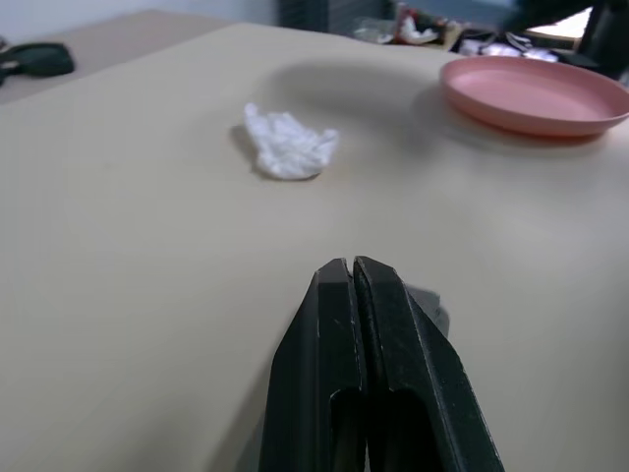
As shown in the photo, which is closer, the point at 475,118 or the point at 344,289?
the point at 344,289

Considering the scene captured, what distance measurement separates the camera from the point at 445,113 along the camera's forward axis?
38.0 cm

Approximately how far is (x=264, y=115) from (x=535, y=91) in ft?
0.993

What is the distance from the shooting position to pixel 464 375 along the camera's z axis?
0.062m

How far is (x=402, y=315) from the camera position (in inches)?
2.70

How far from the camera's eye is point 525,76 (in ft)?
1.506

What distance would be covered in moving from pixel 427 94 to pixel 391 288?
1.291ft

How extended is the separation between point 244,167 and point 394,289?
238 millimetres

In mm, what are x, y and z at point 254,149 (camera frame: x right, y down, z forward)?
(-48, -70, 312)

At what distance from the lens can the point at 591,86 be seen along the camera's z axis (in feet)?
1.353

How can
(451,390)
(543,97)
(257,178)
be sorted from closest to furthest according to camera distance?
(451,390)
(257,178)
(543,97)

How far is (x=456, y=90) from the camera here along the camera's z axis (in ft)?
1.191

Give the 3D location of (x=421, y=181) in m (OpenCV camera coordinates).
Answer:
(0.078, -0.041, 0.286)

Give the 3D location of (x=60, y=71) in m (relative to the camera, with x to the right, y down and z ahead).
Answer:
(-0.299, -0.195, 0.452)

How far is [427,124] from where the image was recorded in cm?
35.8

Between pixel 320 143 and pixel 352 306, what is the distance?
0.843 feet

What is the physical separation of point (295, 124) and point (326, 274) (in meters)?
0.263

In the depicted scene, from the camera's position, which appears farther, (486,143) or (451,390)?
(486,143)

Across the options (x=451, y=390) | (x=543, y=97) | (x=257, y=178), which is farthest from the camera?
(x=543, y=97)

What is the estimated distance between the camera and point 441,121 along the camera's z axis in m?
0.366

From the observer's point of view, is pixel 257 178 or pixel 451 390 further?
pixel 257 178

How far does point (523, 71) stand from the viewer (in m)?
0.465
